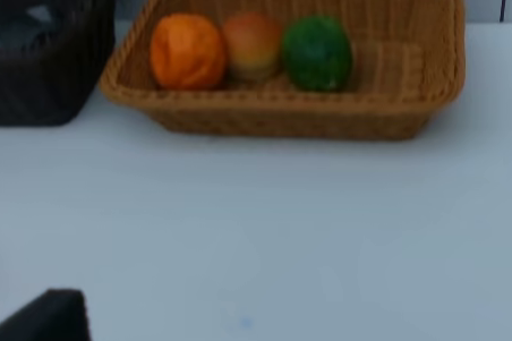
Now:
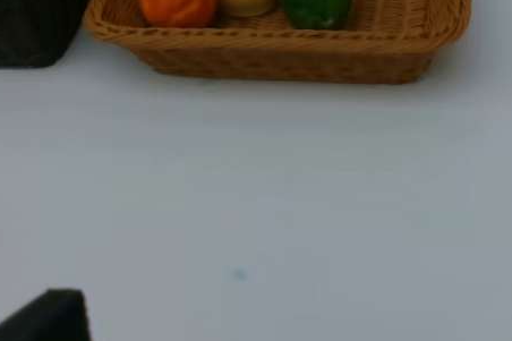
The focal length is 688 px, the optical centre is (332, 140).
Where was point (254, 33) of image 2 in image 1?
[260, 96]
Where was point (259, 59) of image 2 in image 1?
[265, 120]
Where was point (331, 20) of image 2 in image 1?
[333, 83]
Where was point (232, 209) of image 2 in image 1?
[239, 263]
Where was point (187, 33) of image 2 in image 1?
[197, 96]
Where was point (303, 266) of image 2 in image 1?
[307, 319]
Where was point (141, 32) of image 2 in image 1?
[153, 95]
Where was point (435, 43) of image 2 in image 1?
[432, 105]
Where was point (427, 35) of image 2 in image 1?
[424, 97]
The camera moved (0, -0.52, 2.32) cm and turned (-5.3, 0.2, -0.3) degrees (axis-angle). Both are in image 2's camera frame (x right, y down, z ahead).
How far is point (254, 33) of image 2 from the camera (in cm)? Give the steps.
In image 1: (260, 96)
Lens distortion: small
Without the rotation = (260, 96) rotated by (5.3, -0.2, 0.3) degrees = (257, 31)
Disparity in x = 257 − 254 = 3 px, too small to triangulate
Depth ≈ 50.9 cm
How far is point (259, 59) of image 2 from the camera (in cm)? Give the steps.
In image 1: (265, 120)
Lens distortion: small
Without the rotation = (265, 120) rotated by (5.3, -0.2, 0.3) degrees = (262, 56)
Disparity in x = 262 − 259 = 3 px, too small to triangulate
Depth ≈ 53.6 cm
